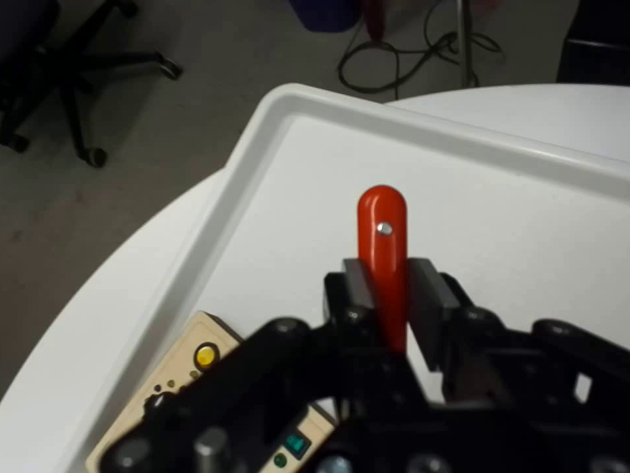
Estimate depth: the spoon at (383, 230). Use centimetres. 16.3 cm
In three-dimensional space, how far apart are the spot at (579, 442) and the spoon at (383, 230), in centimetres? 9.3 cm
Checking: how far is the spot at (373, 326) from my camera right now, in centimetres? 12.4 cm
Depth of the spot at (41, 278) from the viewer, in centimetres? 166.9 cm
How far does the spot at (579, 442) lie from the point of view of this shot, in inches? 3.1 in
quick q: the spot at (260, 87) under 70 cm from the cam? no
